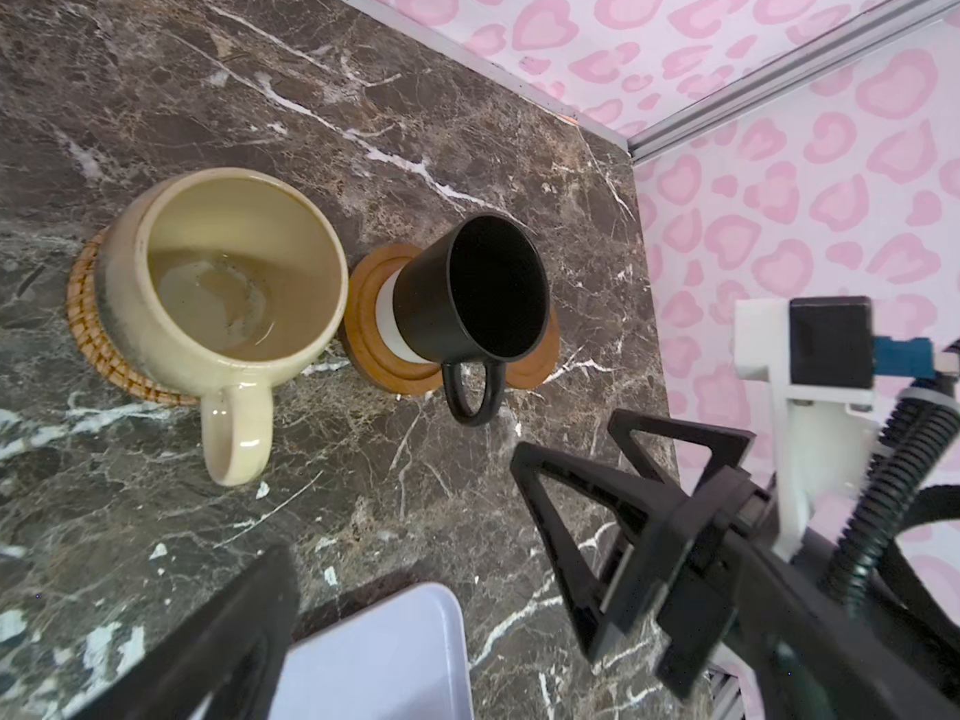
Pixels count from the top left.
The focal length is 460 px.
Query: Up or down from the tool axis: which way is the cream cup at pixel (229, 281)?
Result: down
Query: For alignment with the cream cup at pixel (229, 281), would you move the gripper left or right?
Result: left
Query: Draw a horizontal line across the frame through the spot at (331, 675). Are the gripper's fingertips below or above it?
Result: above
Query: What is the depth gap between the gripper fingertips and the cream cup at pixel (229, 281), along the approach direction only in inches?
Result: 7.4 in
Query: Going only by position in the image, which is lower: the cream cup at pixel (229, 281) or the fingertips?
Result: the fingertips
